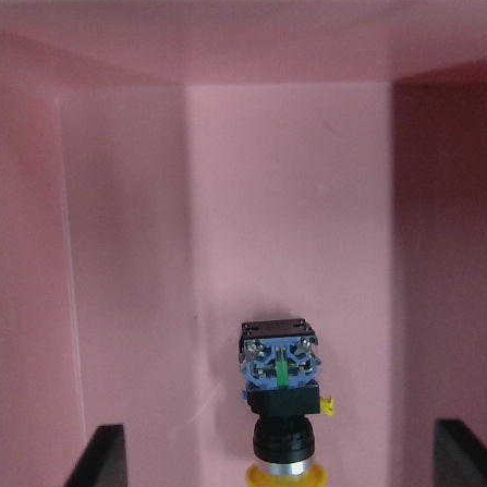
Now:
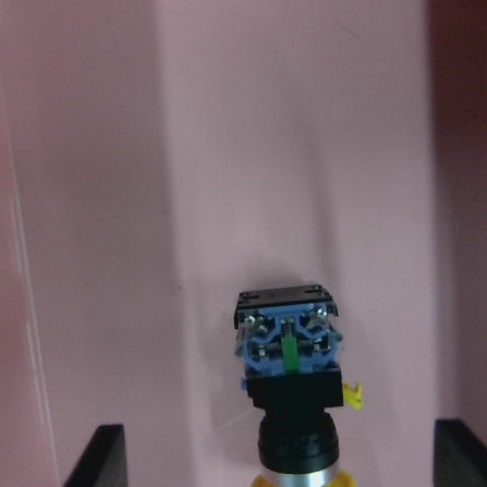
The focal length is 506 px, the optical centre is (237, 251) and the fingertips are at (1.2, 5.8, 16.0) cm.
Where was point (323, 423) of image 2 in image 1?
[303, 425]
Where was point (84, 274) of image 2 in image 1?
[120, 303]
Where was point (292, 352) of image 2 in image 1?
[283, 372]
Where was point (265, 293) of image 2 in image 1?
[262, 325]
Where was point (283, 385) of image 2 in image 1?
[275, 396]
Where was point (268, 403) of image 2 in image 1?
[263, 410]
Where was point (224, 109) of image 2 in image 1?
[236, 183]
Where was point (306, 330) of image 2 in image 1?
[294, 356]
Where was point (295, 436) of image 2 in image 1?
[283, 435]
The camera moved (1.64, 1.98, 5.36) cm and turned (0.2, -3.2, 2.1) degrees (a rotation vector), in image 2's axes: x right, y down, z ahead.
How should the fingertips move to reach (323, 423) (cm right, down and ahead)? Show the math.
Same point in image 1: (303, 425)
Lens distortion: small
Corrected for the turn = (303, 425) rotated by (-0.2, 3.2, -2.1) degrees = (339, 426)
Disparity in x = 339 − 323 = 16 px
Pixels from centre = 339 − 237 = 102 px
Depth = (focal length × move right − pixels from centre × move ahead) ÷ disparity = (506 × 1.64 − 102 × 5.36) ÷ 16 = (829.84 − 546.72) ÷ 16 = 283.12 ÷ 16 = 17.7 cm
Right of the camera = (x − centre x) × depth ÷ focal length = (323 − 237) × 17.7 ÷ 506 = 3.0 cm
Down from the camera = (y − centre y) × depth ÷ focal length = (423 − 251) × 17.7 ÷ 506 = 6.0 cm
Offset = (right, down, depth) − fingertips = (3.0, 6.0, 17.7) − (1.2, 5.8, 16.0) = (1.8, 0.2, 1.7) cm
Between the fingers? no
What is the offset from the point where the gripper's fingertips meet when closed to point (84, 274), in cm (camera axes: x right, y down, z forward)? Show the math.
Same point in image 1: (120, 303)
Lens distortion: small
Corrected for the turn = (120, 303) rotated by (-0.2, 3.2, -2.1) degrees = (151, 308)
Disparity in x = 151 − 84 = 67 px
Pixels from centre = 151 − 237 = -86 px
Depth = (focal length × move right − pixels from centre × move ahead) ÷ disparity = (506 × 1.64 − (-86) × 5.36) ÷ 67 = (829.84 − (-460.96)) ÷ 67 = 1290.8 ÷ 67 = 19.3 cm
Right of the camera = (x − centre x) × depth ÷ focal length = (84 − 237) × 19.3 ÷ 506 = -5.8 cm
Down from the camera = (y − centre y) × depth ÷ focal length = (274 − 251) × 19.3 ÷ 506 = 0.9 cm
Offset = (right, down, depth) − fingertips = (-5.8, 0.9, 19.3) − (1.2, 5.8, 16.0) = (-7.0, -4.9, 3.3) cm
Between the fingers? no
